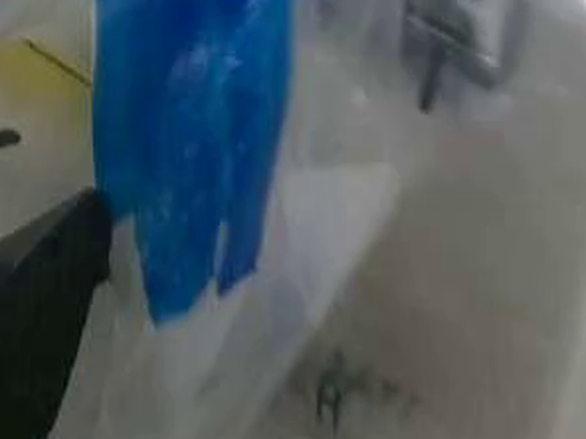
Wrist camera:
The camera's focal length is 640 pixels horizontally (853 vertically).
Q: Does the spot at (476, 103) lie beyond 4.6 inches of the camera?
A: yes
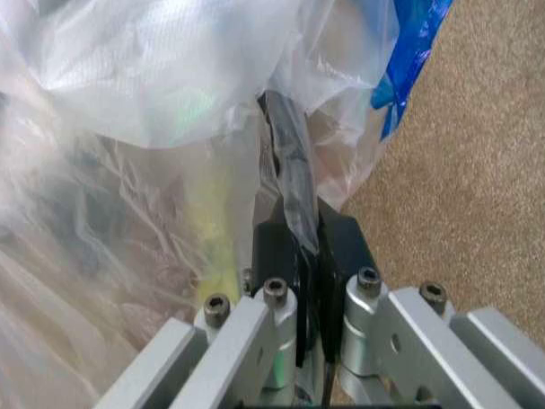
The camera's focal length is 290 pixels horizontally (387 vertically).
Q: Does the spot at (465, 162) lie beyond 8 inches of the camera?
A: yes
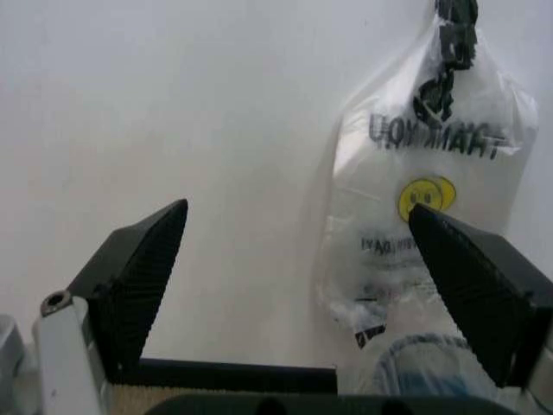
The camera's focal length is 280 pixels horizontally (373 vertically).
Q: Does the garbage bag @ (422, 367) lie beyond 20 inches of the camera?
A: no
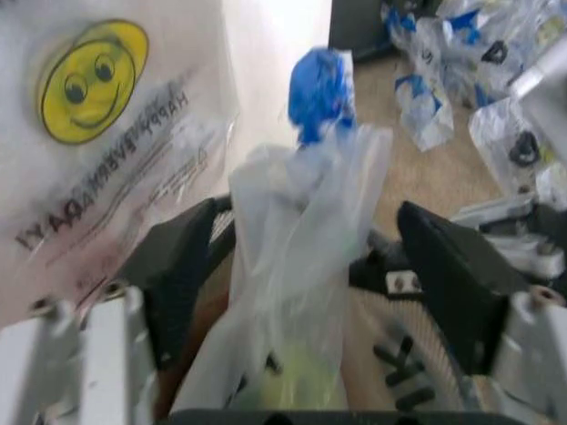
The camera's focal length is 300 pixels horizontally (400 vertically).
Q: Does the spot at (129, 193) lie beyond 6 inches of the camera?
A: yes
